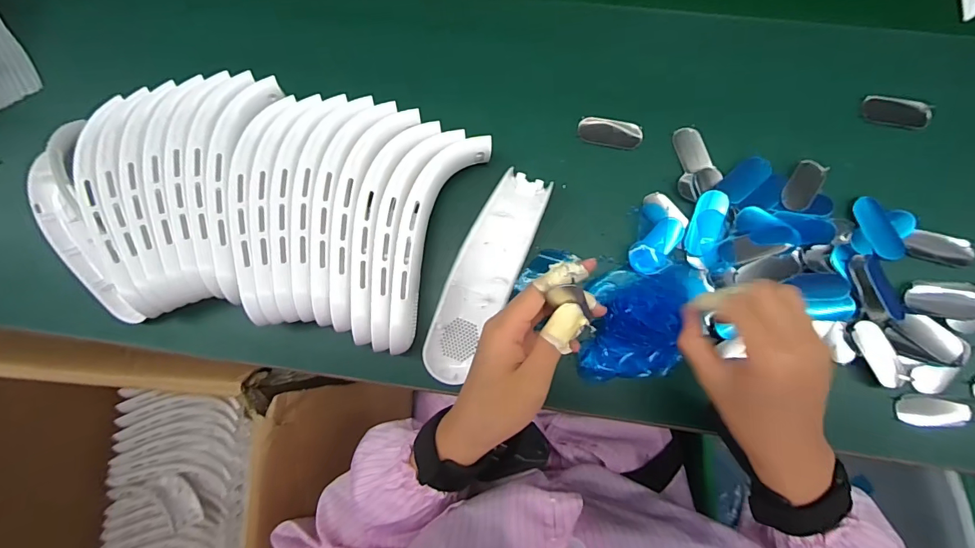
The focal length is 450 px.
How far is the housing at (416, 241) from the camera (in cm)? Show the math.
Opposite edges: (480, 135), (389, 353)
True size ≈ 20.2 cm
Apparent size = √((480 - 389)² + (353 - 135)²) = 236 px
Depth = focal length × true size / apparent size = 450 × 20.2 / 236 = 38.5 cm
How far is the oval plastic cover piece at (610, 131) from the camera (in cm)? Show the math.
Opposite edges: (577, 127), (643, 138)
True size ≈ 6.3 cm
Apparent size = √((643 - 577)² + (138 - 127)²) = 67 px
Depth = focal length × true size / apparent size = 450 × 6.3 / 67 = 42.3 cm
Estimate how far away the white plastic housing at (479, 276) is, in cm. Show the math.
Opposite edges: (526, 175), (435, 379)
True size ≈ 19.3 cm
Apparent size = √((526 - 435)² + (379 - 175)²) = 223 px
Depth = focal length × true size / apparent size = 450 × 19.3 / 223 = 38.9 cm
